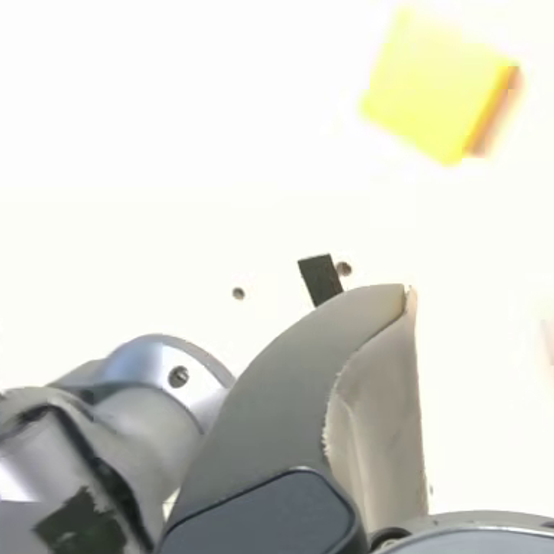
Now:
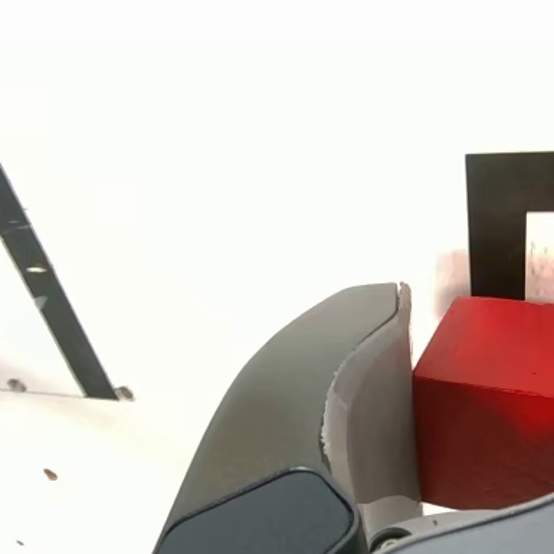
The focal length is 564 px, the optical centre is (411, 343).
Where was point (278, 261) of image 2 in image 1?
out of view
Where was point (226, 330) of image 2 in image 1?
[525, 426]
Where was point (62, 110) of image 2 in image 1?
[413, 282]
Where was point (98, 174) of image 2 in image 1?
[434, 323]
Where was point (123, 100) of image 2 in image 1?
[462, 270]
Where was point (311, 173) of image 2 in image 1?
out of view
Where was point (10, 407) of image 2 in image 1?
hidden
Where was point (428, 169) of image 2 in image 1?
out of view
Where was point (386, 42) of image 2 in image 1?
out of view
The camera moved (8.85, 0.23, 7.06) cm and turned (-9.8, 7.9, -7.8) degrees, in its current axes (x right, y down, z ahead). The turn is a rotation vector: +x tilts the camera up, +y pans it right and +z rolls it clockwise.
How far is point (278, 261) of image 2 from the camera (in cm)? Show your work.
Match in image 1: out of view, so can't triangulate
Depth by eye ≈ 19.9 cm
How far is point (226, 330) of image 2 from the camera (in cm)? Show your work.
Match in image 1: (525, 426)
Lens distortion: small
With the camera's turn undone = (525, 426) rotated by (9.8, -7.9, 7.8) degrees = (440, 338)
Parallax in x = 440 − 226 = 214 px
Pixels from centre = 440 − 411 = 29 px
Depth = (focal length × move right − pixels from centre × move ahead) ÷ parallax = (564 × 8.85 − 29 × 7.06) ÷ 214 = (4991.4 − 204.74) ÷ 214 = 4786.66 ÷ 214 = 22.4 cm
